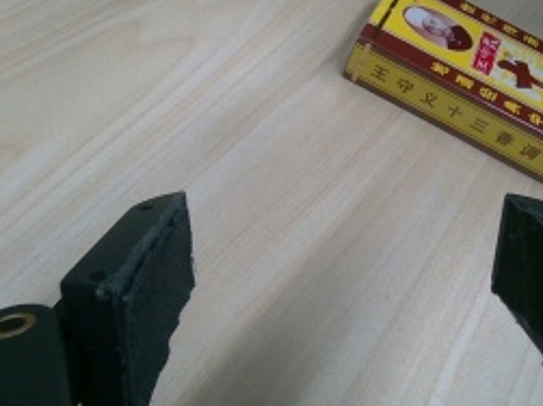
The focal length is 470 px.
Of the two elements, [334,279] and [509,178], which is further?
[509,178]

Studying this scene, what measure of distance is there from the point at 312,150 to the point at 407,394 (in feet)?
0.303

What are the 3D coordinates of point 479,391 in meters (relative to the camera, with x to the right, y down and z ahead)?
(0.067, 0.061, 0.148)

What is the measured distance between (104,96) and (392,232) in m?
0.118

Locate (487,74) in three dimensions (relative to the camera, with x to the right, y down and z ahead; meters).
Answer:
(0.088, -0.052, 0.184)

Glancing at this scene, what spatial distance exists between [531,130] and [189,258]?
0.147 meters

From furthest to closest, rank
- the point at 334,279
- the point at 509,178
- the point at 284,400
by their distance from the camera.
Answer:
the point at 509,178, the point at 334,279, the point at 284,400

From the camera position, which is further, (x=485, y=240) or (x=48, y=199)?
(x=485, y=240)

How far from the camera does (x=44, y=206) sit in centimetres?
15.4

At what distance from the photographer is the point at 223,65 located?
7.65 inches

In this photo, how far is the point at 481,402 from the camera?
146 millimetres

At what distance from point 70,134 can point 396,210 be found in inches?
4.74

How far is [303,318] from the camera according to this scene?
15.0 cm

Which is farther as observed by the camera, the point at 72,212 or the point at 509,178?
the point at 509,178

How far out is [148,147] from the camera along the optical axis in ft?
0.558

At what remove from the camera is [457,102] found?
0.182 meters

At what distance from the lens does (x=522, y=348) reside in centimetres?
15.7

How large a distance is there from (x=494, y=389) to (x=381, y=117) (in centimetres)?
11.1

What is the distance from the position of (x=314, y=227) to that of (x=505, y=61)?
11.0 cm

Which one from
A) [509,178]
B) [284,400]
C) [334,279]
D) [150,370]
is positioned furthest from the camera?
[509,178]

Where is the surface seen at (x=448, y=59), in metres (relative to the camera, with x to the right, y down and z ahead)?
(0.072, -0.058, 0.185)

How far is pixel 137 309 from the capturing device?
7.1 centimetres

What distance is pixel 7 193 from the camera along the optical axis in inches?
6.05
